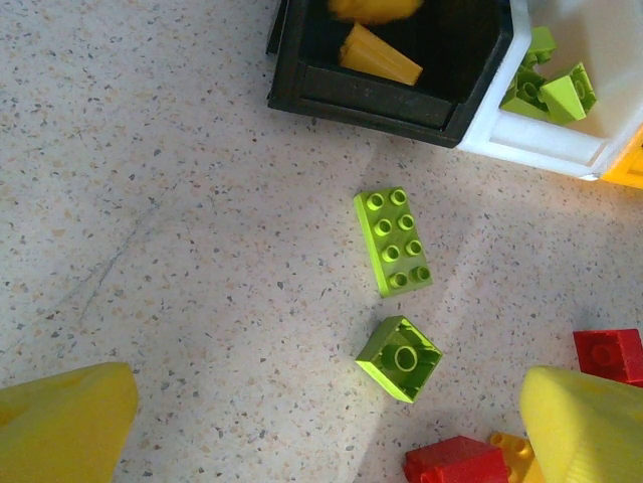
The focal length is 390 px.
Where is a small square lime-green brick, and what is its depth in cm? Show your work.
Location: (398, 356)
Edge pixels: (373, 333), (425, 382)
Size in the image = √((425 - 373)² + (382 - 333)²) = 71 px
Real size ≈ 3.6 cm
Distance from the camera = focal length × real size / size in the image = 390 × 3.6 / 71 = 19.8 cm
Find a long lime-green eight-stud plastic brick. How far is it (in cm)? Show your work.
Location: (387, 221)
Edge pixels: (378, 191), (407, 290)
Size in the image = √((407 - 378)² + (290 - 191)²) = 103 px
Real size ≈ 6.0 cm
Distance from the camera = focal length × real size / size in the image = 390 × 6.0 / 103 = 22.7 cm
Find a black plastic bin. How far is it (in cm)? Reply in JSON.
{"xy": [458, 39], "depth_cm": 23.8}
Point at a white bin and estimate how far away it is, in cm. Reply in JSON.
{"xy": [597, 32], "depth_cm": 28.1}
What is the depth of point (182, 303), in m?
0.19
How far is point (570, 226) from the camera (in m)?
0.30
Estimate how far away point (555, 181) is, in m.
0.30
